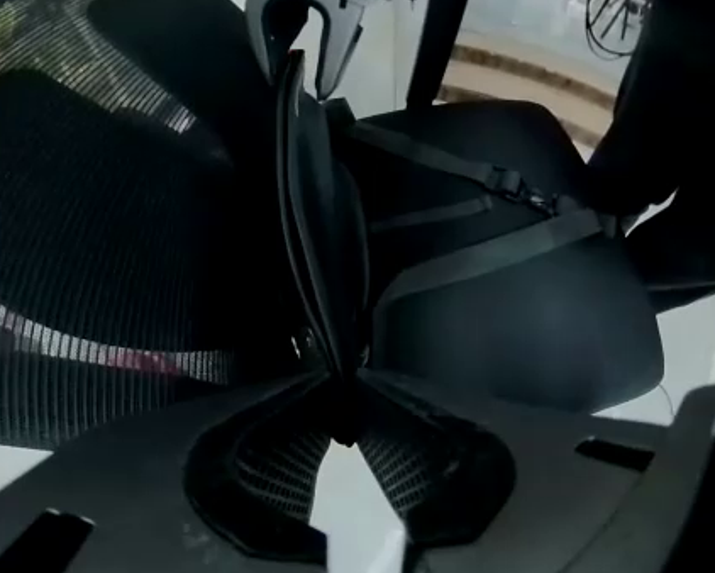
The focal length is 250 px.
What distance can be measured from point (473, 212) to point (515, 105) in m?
0.224

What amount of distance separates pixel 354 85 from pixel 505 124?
0.446 m

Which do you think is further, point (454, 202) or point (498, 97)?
point (498, 97)

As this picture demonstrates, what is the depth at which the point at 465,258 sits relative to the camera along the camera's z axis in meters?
0.282

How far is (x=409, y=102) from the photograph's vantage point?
38.6cm

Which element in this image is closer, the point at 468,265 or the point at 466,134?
the point at 468,265

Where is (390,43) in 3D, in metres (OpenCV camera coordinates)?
(0.096, -0.591, 0.462)

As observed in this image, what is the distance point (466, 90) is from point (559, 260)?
114.3 cm

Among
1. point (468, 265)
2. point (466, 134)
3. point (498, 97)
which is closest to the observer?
point (468, 265)

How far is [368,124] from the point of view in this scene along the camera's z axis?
36.3 cm

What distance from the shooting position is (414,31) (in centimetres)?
43.8

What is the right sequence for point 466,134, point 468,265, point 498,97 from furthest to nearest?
point 498,97 → point 466,134 → point 468,265

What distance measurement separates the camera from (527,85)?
2.986 feet

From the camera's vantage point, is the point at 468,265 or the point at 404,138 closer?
the point at 468,265

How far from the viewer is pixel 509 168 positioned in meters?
0.310

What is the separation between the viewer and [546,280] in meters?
0.260

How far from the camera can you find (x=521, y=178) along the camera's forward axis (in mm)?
301

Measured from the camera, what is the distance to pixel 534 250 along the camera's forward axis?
0.267 metres

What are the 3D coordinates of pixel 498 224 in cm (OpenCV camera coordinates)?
(18.1, -7.4, 30.0)

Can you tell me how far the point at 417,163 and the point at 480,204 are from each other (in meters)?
0.105

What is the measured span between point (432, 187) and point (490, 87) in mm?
1140

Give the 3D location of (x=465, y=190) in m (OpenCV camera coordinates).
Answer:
(0.147, -0.125, 0.317)

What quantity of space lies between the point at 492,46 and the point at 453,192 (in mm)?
1403
